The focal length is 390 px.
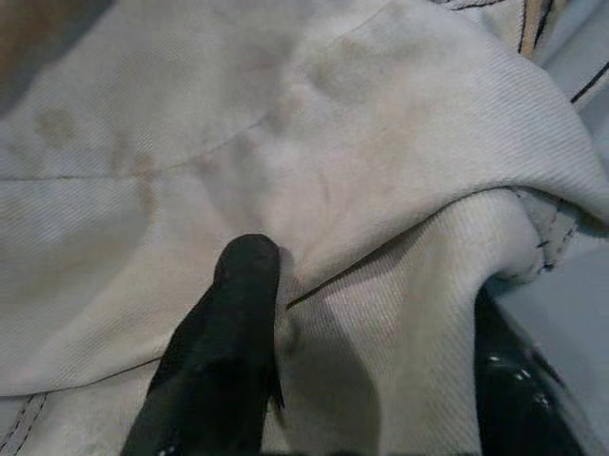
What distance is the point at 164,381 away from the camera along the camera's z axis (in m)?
0.062

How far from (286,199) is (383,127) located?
3.0 cm

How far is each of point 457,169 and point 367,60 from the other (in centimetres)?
4.0

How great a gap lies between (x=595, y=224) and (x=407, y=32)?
5.6cm

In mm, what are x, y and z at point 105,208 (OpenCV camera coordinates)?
(-52, -6, 100)

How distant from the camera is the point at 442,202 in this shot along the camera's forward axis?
0.067 meters

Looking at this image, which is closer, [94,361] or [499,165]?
[499,165]

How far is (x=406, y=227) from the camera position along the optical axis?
0.072m

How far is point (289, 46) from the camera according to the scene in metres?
0.098

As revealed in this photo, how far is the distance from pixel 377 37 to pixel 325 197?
0.039m

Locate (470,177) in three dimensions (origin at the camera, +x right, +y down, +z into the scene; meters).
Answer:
(0.028, -0.009, 0.066)

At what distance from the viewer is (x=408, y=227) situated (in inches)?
2.86

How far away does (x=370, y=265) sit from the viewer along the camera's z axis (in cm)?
8.4

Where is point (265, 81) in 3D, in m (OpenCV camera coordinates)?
(-0.011, -0.039, 0.101)

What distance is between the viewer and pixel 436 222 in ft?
0.225

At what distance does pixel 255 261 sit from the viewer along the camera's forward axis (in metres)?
0.089

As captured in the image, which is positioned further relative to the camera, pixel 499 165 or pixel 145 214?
pixel 145 214

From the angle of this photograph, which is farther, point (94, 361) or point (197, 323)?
point (94, 361)

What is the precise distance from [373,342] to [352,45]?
0.069 m

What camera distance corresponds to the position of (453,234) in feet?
0.210

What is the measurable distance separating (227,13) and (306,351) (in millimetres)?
95
